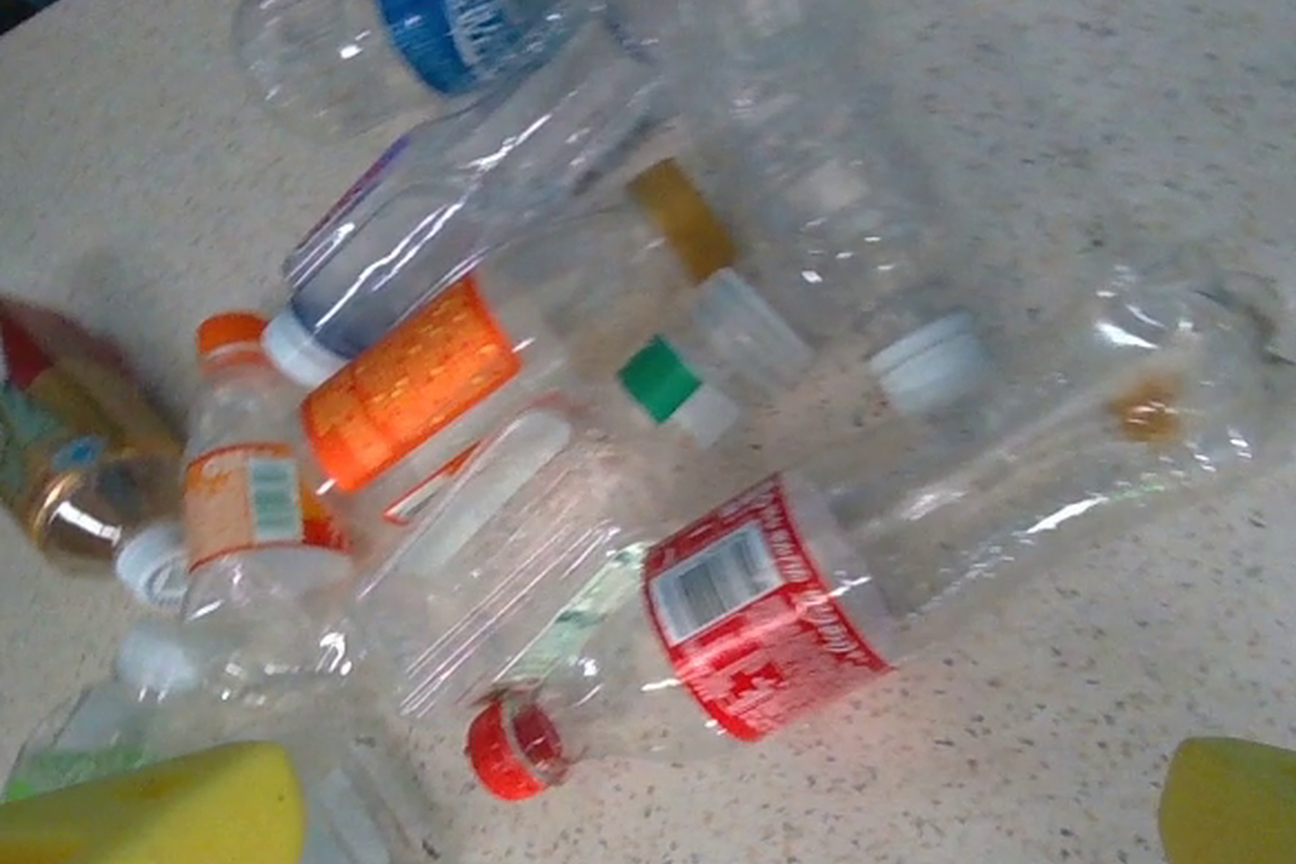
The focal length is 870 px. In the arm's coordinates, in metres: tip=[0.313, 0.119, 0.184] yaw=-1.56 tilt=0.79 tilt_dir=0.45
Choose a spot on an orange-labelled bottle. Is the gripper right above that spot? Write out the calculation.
Orange-labelled bottle: at (412, 376)
Where the gripper would land: (963, 712)
Error right in the picture ≈ -0.152 m
Error up in the picture ≈ 0.103 m
Picture right, in the arm's axes = (cos(yaw), sin(yaw)) = (cos(-1.56), sin(-1.56)) = (0.011, -1.000)
Picture up, in the arm's axes = (-sin(yaw), cos(yaw)) = (1.000, 0.011)
Move = error right × picture right + error up × picture up = -0.152 × (0.011, -1.000) + 0.103 × (1.000, 0.011) = (0.101, 0.153) m
Goal = tip + move = (0.313, 0.119) + (0.101, 0.153) = (0.414, 0.272) m
Distance to move = √(0.101² + 0.153²) = 0.183 m
Lined up (within 0.02 m)? 0.183 ≥ 0.02, so no
